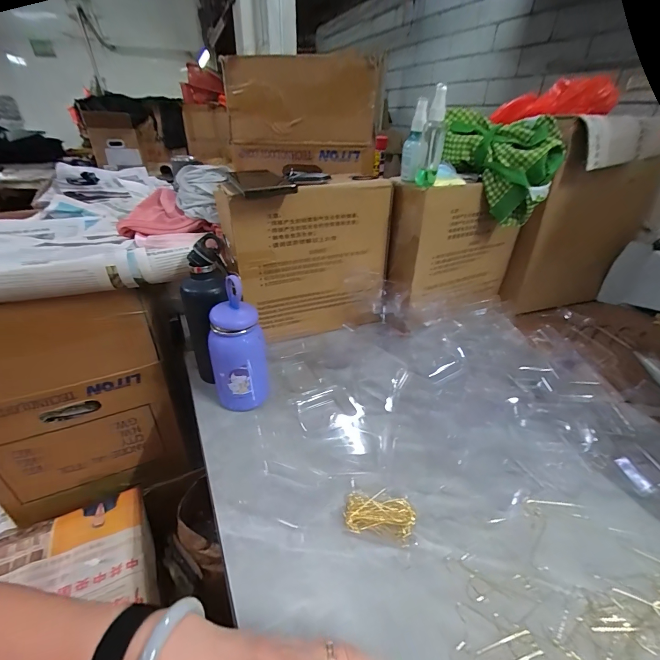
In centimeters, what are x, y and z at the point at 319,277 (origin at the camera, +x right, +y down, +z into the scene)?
(-1.8, -9.6, 62.1)

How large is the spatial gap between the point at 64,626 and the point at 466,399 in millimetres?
476

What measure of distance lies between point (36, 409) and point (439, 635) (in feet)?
2.138

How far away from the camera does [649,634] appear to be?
288 millimetres

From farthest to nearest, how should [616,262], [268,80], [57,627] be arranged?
[616,262] > [268,80] > [57,627]

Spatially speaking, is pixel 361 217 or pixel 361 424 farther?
pixel 361 217

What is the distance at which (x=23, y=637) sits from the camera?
0.763 ft

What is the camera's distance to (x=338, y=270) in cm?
62.7

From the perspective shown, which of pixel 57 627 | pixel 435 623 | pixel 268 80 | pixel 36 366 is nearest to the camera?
pixel 57 627

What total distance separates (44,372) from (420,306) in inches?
25.60

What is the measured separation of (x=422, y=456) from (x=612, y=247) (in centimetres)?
75.4

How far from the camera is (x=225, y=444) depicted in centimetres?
45.0

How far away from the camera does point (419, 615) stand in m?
0.292

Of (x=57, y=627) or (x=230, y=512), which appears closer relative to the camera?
(x=57, y=627)

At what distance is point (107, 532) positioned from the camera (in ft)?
2.011

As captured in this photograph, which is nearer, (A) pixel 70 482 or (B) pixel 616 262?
(A) pixel 70 482

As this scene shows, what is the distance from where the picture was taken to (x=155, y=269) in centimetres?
49.1

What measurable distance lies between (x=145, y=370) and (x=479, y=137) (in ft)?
2.384

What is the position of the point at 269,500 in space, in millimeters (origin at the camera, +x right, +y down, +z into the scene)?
(-69, 193, 384)

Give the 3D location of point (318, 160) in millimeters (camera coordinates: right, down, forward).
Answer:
(-26, -379, 760)

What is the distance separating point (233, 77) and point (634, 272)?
0.991 metres

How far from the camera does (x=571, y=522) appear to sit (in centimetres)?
36.5

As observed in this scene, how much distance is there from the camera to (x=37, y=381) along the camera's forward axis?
541 mm
